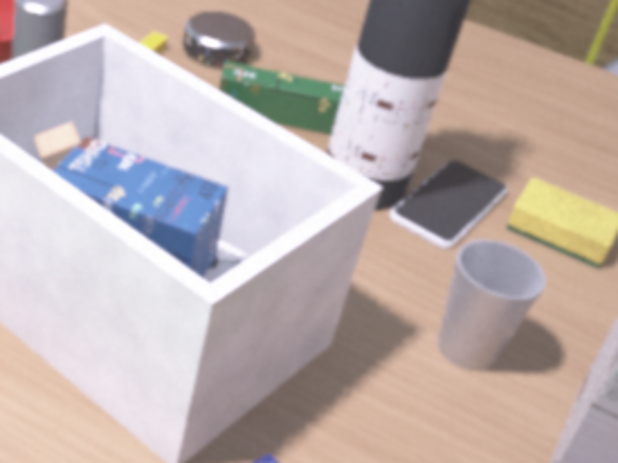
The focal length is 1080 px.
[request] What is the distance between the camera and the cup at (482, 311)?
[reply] 0.904 m
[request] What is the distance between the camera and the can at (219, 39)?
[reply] 1.243 m
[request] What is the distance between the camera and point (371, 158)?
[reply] 1.064 m
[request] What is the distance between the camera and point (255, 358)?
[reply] 0.811 m
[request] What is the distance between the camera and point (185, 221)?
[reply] 0.783 m
